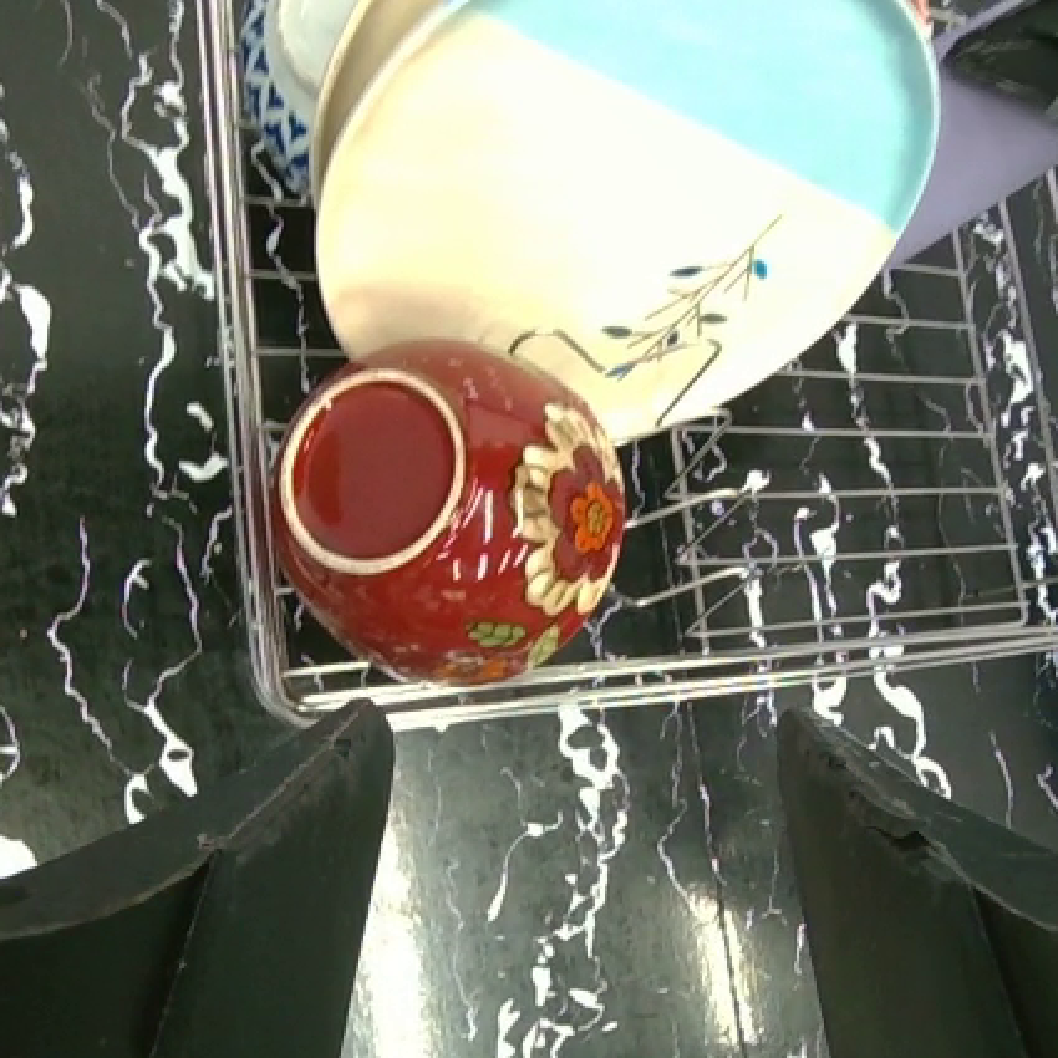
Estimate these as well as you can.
How far should the jaws open to grab the red bowl at (439,509)?
Roughly 105 millimetres.
Tell me which of the red bowl at (439,509) and the blue-white patterned bowl at (270,75) is more distant from the lens.
The blue-white patterned bowl is the farther one.
What is the direct line distance between the red bowl at (439,509) and the black marbled desk at (26,748)?
178 millimetres or so.
Tell me how far into the scene the black marbled desk at (26,748) sits, measured from the camera.
Around 326 millimetres.
